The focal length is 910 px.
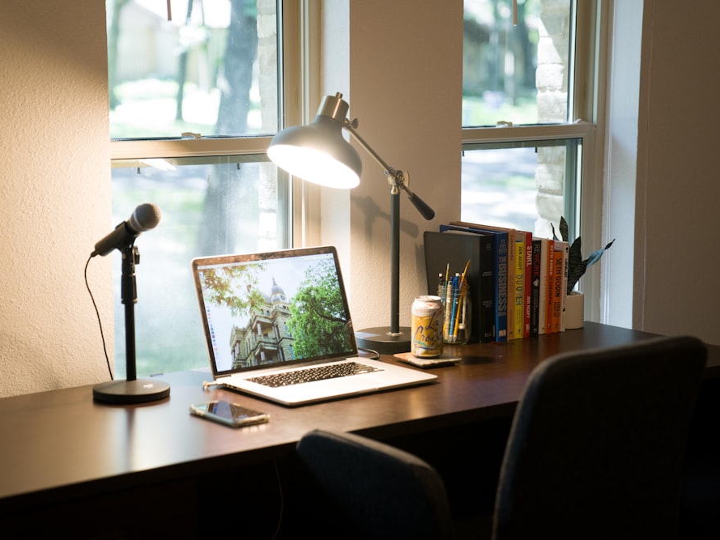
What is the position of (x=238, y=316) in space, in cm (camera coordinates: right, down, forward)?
(-26, 10, 194)

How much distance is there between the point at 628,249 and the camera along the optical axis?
2.81 m

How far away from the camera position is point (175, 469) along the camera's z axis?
1.41m

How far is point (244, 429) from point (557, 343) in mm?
966

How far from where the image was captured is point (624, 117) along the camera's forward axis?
2794 mm

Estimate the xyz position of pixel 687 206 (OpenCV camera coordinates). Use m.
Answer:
(1.03, -0.20, 2.87)

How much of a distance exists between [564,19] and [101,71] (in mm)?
1539

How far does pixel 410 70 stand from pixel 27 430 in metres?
1.29

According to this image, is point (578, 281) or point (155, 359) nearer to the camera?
point (155, 359)

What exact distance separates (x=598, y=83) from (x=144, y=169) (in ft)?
4.89

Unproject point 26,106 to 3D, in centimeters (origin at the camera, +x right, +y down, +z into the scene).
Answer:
(-65, -32, 178)

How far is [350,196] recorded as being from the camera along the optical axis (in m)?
2.27

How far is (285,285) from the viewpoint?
2021mm

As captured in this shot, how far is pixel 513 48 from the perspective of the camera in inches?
106

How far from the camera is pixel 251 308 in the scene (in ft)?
6.44

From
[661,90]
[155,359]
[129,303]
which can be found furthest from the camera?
[661,90]

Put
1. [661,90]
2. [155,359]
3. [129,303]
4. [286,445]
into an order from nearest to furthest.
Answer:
1. [286,445]
2. [129,303]
3. [155,359]
4. [661,90]

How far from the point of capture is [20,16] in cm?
176

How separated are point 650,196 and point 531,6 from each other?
683mm

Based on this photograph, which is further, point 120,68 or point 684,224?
point 684,224

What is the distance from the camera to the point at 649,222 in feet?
9.19

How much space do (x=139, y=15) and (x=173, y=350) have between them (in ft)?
2.59

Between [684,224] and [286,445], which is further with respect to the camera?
[684,224]
